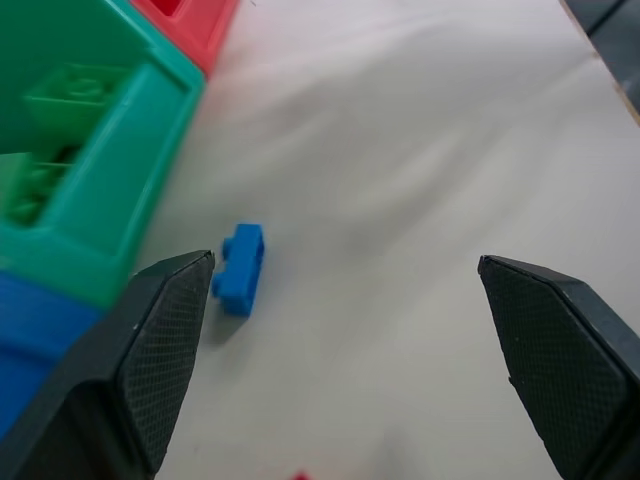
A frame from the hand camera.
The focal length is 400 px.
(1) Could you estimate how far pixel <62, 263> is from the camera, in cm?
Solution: 12.0
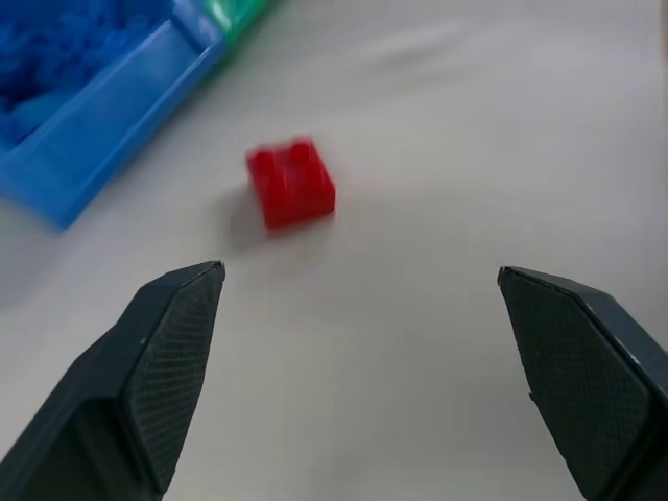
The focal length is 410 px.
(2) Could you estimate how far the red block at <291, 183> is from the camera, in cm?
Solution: 18.0
